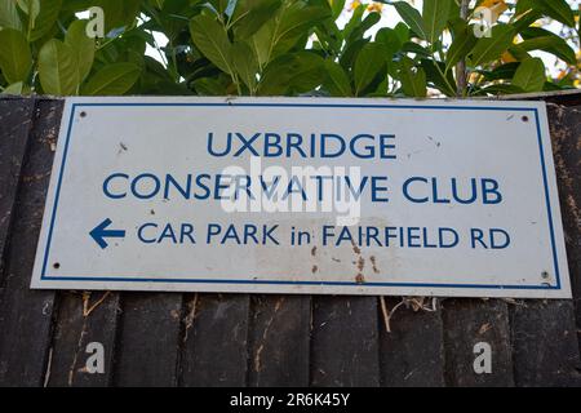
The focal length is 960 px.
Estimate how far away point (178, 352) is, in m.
1.391
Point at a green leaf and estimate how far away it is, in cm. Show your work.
Pixel: (292, 74)
Edge pixels: (258, 85), (323, 63)
Size in pixels = sqrt((323 - 258)^2 + (85 - 63)^2) = 69 px
Actual size ≈ 11.9 cm
Depth = focal length * actual size / size in pixels = 960 * 11.9 / 69 = 165.6 cm
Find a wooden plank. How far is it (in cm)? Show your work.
Pixel: (81, 333)
Edge pixels: (71, 385), (94, 292)
Size in pixels = sqrt((94 - 71)^2 + (385 - 292)^2) = 96 px
Actual size ≈ 14.0 cm
Depth = focal length * actual size / size in pixels = 960 * 14.0 / 96 = 140.0 cm
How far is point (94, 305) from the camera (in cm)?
142.1
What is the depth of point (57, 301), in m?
1.430
